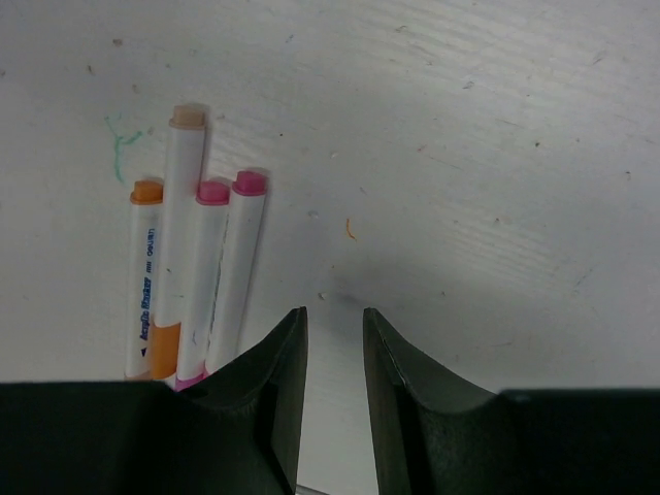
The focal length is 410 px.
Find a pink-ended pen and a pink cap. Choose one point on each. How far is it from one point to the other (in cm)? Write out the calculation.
Pink-ended pen: at (209, 210), depth ≈ 16.4 cm
Pink cap: at (251, 183), depth ≈ 15.6 cm
Difference across the image ≈ 2.1 cm
Depth difference = 16.4 − 15.6 = 0.8 cm
Total distance = √(difference across the image² + depth difference²) = √(2.1² + 0.8²) = 2.2 cm
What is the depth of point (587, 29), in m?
0.129
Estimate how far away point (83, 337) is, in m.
0.197
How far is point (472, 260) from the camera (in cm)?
16.1
